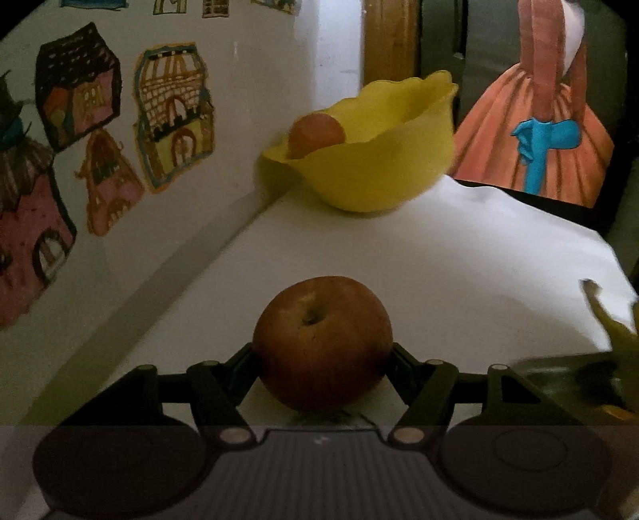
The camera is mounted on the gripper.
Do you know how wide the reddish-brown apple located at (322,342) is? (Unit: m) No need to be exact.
About 0.06 meters
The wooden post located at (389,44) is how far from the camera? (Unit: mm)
About 331 millimeters
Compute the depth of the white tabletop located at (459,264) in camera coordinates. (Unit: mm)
About 252 millimeters
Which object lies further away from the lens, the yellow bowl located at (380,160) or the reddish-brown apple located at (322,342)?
The yellow bowl
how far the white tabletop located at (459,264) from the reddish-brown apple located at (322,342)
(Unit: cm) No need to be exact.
About 19 centimeters
